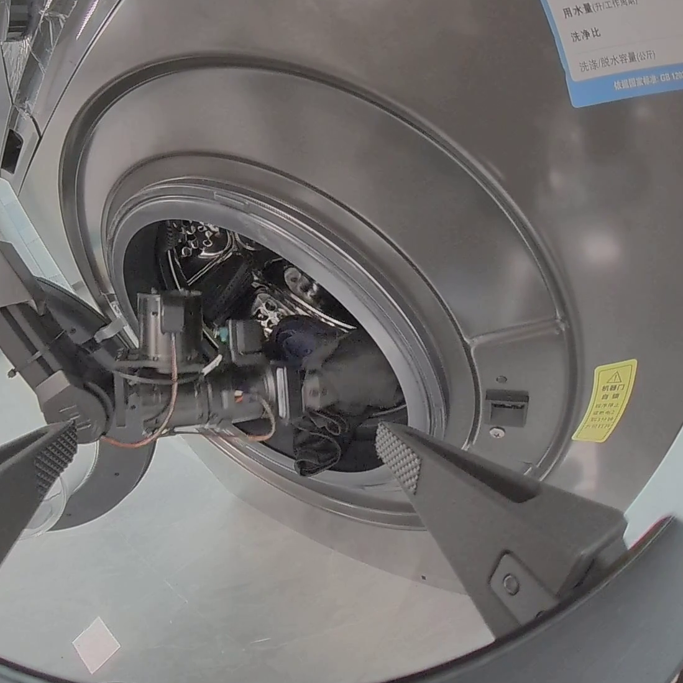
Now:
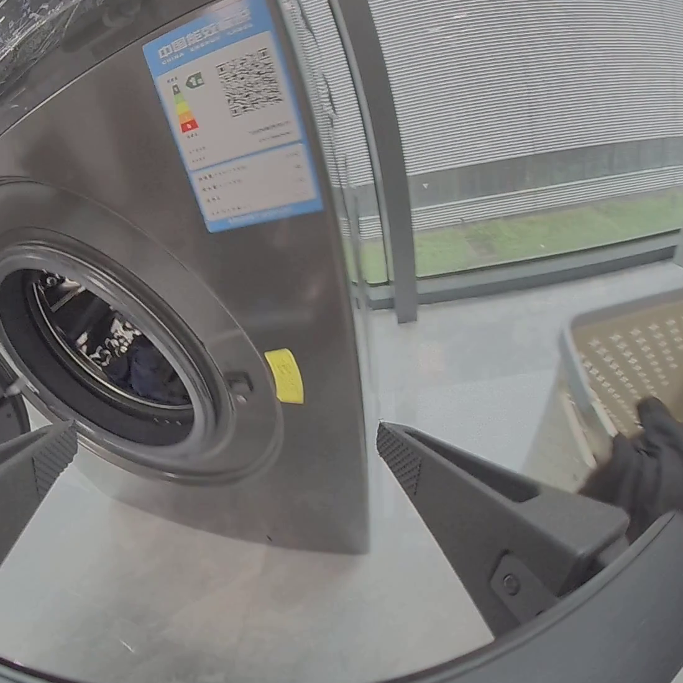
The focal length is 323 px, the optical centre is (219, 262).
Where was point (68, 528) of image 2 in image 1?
[182, 521]
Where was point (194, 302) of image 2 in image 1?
[486, 268]
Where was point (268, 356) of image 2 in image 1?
[599, 372]
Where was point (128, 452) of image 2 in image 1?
[267, 461]
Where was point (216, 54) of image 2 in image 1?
moved
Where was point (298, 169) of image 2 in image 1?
moved
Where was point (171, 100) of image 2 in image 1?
out of view
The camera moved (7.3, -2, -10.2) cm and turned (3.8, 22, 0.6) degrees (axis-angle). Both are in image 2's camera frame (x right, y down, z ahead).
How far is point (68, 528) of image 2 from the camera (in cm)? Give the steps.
Match in image 1: (182, 521)
Lens distortion: too large to triangulate
Depth by eye ≈ 58.4 cm
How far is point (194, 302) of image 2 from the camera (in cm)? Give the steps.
Match in image 1: (486, 268)
Lens distortion: too large to triangulate
Depth by eye ≈ 23.0 cm
